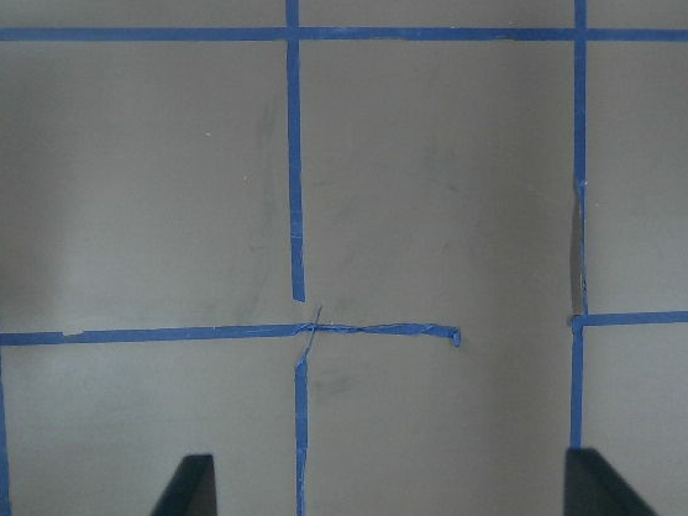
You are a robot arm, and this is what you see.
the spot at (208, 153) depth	457 millimetres.
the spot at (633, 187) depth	485 millimetres.
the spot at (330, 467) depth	486 millimetres.
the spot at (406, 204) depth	473 millimetres.
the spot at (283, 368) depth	476 millimetres.
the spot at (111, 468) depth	473 millimetres.
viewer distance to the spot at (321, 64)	458 millimetres.
